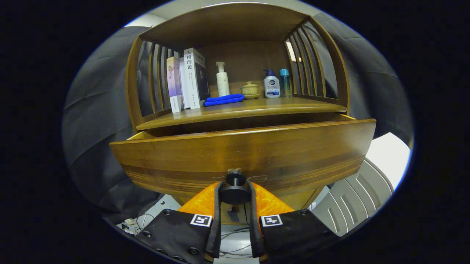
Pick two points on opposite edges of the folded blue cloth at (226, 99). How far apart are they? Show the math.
Physical size ≈ 13.3 cm
Edges: (204, 102), (244, 97)
Size in pixels = sqrt((244 - 204)^2 + (102 - 97)^2) = 40 px
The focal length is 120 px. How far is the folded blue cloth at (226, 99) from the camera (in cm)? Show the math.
Depth = focal length * physical size / size in pixels = 120 * 13.3 / 40 = 39.9 cm
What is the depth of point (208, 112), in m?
0.246
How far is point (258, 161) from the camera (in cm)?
13.9
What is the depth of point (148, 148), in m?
0.139
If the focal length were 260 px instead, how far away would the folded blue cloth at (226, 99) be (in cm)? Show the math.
Depth = focal length * physical size / size in pixels = 260 * 13.3 / 40 = 86.5 cm
